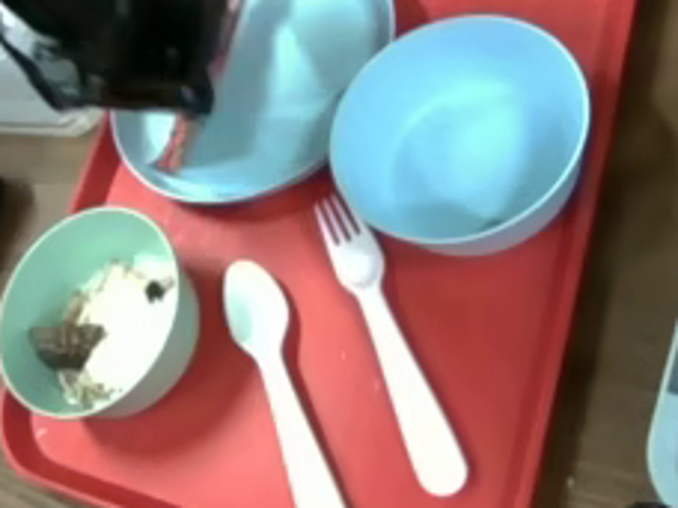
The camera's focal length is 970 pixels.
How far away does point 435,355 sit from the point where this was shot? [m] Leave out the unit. 0.473
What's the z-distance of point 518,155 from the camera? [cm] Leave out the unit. 49.2
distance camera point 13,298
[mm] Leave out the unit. 535
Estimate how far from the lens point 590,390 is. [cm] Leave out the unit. 44.5
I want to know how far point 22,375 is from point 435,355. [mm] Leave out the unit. 221
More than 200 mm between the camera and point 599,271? yes
